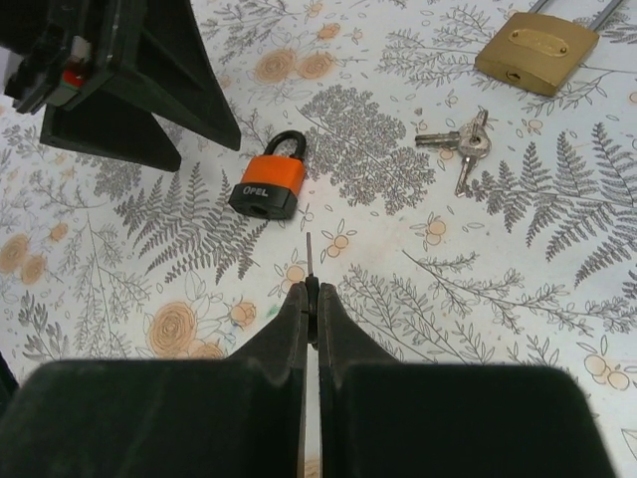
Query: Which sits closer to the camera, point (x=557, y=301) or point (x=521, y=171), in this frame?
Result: point (x=557, y=301)
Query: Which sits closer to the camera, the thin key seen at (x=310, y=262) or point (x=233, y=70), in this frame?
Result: the thin key seen at (x=310, y=262)
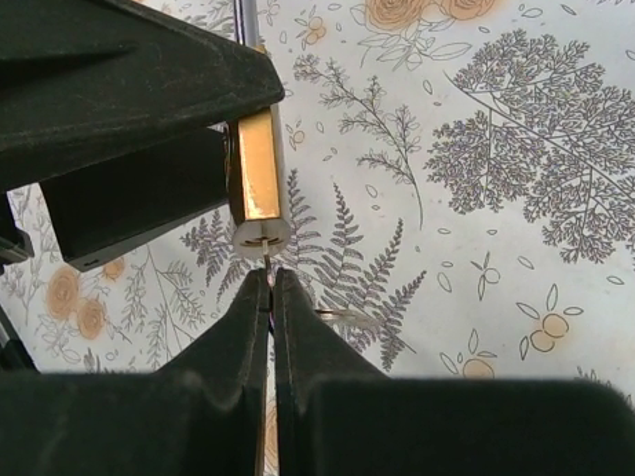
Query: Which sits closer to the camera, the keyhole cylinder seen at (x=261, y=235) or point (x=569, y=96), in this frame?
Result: the keyhole cylinder seen at (x=261, y=235)
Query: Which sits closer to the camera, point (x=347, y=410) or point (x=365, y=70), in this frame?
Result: point (x=347, y=410)
